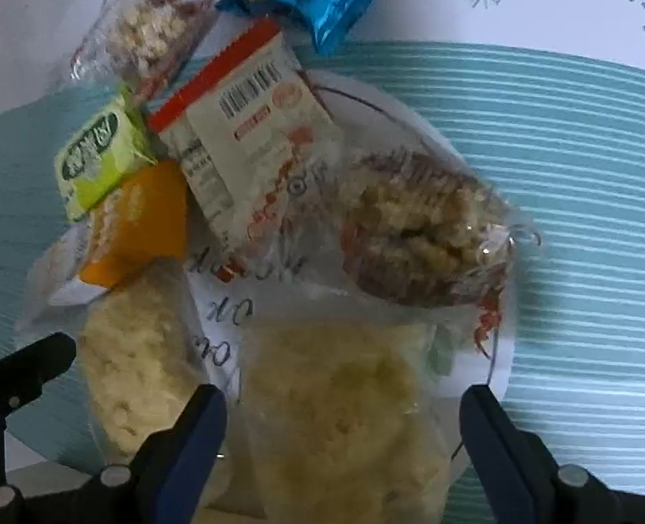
Question: Find the distance between the spot at pixel <498, 439> and the pale snack bag seen at <341, 419>. Measure in m.
Answer: Taking depth into account, the spot at pixel <498, 439> and the pale snack bag seen at <341, 419> are 0.053 meters apart.

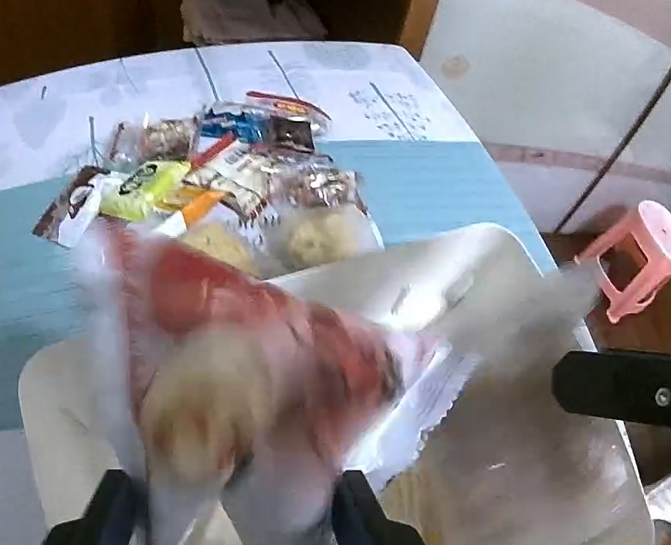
Question: Find the distance between the spot at pixel <63, 492> and the white bin seen at <457, 267>. Measure in m.
Answer: Taking depth into account, the spot at pixel <63, 492> and the white bin seen at <457, 267> are 0.291 meters apart.

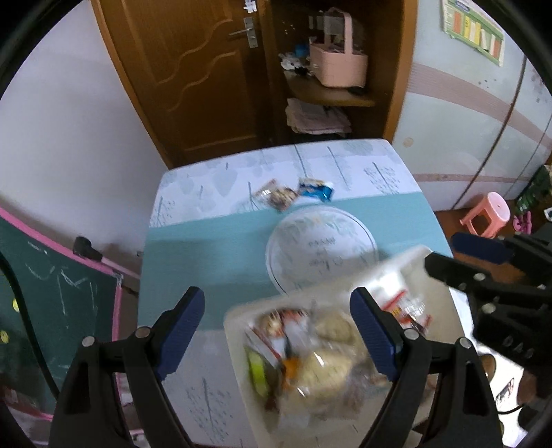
Question: Find the distance between the spot at pixel <146, 270> and the cream tray seen at <238, 317>. Measure in m.
Answer: Taking depth into account, the spot at pixel <146, 270> and the cream tray seen at <238, 317> are 0.272 meters apart.

